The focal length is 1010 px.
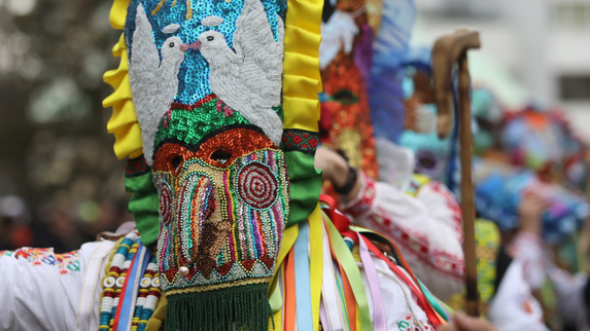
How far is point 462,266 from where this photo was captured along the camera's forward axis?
10.7 ft

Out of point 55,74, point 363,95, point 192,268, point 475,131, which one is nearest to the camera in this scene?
point 192,268

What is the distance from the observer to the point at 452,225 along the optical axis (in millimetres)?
3421

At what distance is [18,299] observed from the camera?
2.52 metres

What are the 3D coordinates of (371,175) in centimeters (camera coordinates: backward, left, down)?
(-345, -26, 3)

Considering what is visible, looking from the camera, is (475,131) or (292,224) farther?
(475,131)

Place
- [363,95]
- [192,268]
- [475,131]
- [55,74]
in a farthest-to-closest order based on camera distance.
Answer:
[55,74] > [475,131] > [363,95] > [192,268]

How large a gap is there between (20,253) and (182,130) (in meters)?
0.58

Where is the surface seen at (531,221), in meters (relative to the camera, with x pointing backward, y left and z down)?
(-6.59, -1.53, 0.36)

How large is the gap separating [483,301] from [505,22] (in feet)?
131

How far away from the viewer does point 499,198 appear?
6.34m

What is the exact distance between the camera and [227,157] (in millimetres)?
2470

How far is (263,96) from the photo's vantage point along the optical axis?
8.21ft

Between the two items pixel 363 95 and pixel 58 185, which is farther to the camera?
pixel 58 185

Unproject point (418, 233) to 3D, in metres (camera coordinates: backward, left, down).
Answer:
(-3.19, -0.39, 0.21)

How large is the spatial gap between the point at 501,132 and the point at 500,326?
4207 millimetres

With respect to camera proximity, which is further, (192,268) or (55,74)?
(55,74)

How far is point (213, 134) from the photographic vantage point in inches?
96.9

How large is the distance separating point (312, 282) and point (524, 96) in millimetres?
11765

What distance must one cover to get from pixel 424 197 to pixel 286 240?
1074 mm

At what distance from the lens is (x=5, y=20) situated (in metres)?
15.5

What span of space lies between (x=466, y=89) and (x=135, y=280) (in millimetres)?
1002

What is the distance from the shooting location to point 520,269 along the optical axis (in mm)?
4505
